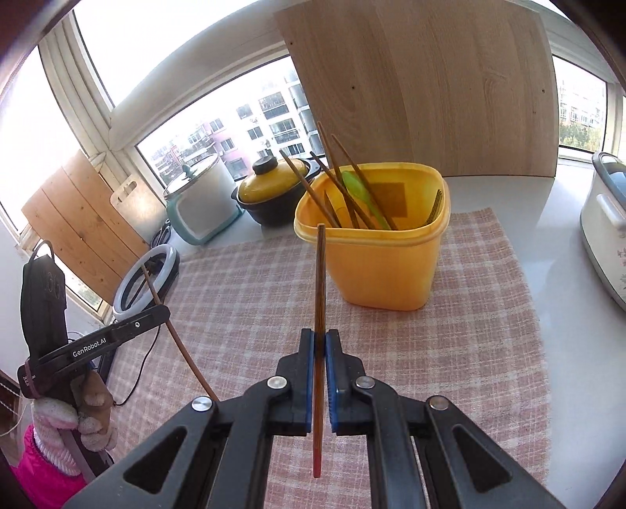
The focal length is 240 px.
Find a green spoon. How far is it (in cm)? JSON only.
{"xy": [353, 183], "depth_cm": 25.7}
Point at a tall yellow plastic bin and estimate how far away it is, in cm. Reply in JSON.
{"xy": [383, 269], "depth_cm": 21.3}
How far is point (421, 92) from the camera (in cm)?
30.9
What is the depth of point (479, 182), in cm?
37.6
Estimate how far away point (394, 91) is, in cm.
32.0
